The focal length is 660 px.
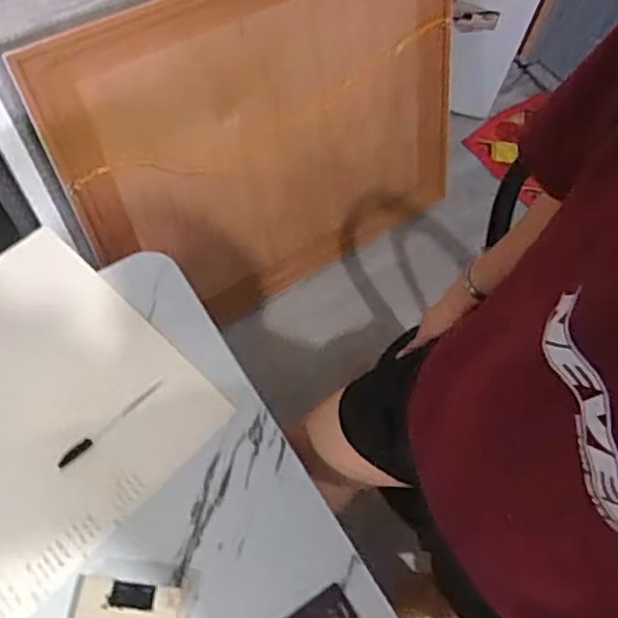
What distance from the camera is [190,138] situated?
1.293 metres

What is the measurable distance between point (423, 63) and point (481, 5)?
0.296m

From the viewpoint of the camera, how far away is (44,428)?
80.2 centimetres

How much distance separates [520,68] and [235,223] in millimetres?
1112

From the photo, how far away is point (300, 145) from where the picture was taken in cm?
146.3

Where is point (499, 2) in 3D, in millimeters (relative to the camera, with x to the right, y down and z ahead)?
(487, -782, 1621)

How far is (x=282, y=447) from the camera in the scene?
31.92 inches

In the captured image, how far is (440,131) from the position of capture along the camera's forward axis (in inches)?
66.53

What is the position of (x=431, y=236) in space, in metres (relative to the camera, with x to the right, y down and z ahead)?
(0.332, -0.200, 1.786)

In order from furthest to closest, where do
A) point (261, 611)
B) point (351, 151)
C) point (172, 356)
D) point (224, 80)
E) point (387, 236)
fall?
point (387, 236)
point (351, 151)
point (224, 80)
point (172, 356)
point (261, 611)

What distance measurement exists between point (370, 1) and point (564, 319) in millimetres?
1127

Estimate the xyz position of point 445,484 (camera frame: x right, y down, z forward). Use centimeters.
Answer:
(11.3, 14.3, 56.7)

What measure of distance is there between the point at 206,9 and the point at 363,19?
0.369 meters

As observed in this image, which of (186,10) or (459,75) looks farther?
(459,75)

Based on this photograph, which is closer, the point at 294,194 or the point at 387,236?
the point at 294,194

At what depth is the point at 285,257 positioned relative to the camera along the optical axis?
5.254ft

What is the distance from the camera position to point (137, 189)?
127.4 cm

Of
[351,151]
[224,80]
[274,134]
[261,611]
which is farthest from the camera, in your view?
[351,151]

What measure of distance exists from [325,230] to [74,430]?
3.103 ft

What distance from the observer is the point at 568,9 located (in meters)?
1.775

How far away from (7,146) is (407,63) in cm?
86.6

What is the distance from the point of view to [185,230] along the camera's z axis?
1.418 metres

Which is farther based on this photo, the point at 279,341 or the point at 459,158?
the point at 459,158
